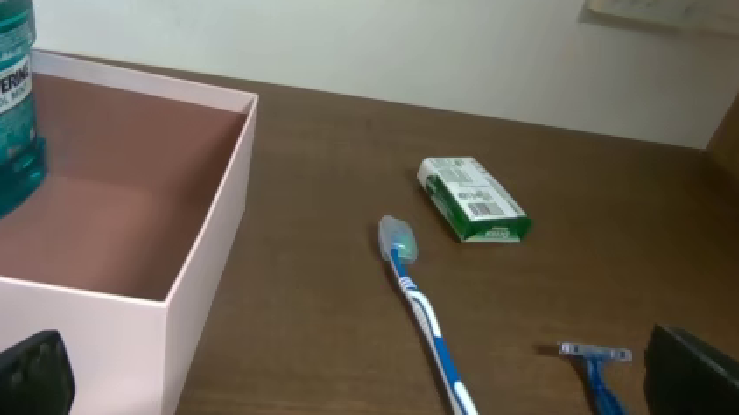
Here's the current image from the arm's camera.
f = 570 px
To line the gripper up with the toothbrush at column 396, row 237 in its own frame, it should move 35 mm right and 146 mm down.
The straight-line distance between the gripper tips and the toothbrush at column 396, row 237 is 304 mm.
